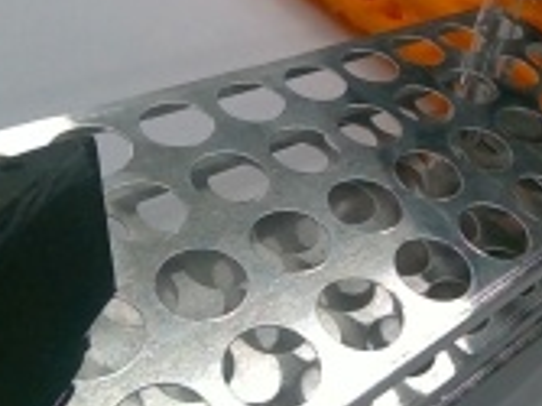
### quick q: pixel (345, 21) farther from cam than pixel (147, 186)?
yes

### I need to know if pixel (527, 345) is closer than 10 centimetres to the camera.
no

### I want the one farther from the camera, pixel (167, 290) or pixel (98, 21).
pixel (98, 21)

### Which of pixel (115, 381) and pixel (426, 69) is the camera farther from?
pixel (426, 69)

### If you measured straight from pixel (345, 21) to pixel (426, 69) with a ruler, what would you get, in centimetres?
17.3 centimetres

